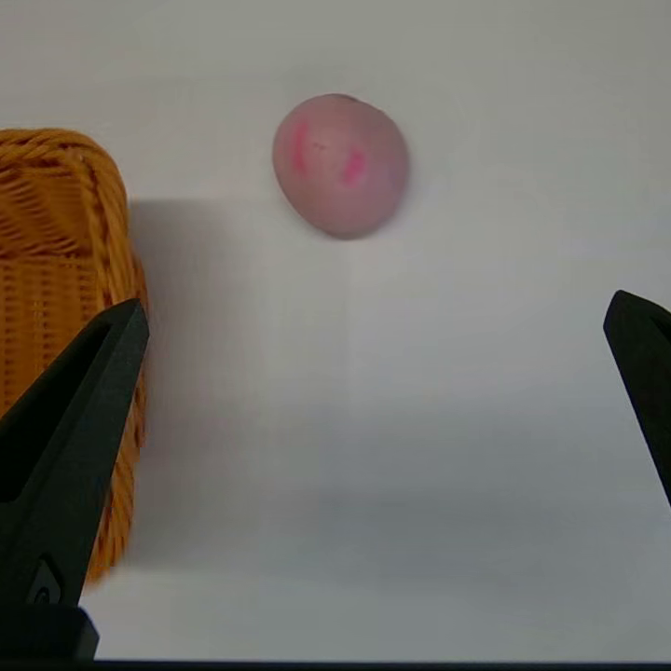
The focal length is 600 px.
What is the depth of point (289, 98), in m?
0.335
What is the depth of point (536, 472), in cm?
30.9
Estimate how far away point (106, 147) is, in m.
0.350
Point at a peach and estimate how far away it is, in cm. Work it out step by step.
Pixel: (341, 165)
Edges: (285, 116), (396, 211)
Size in the image = sqrt((396 - 285)^2 + (211 - 116)^2) = 146 px
Real size ≈ 7.3 cm
Distance from the camera = focal length * real size / size in the image = 600 * 7.3 / 146 = 30.0 cm
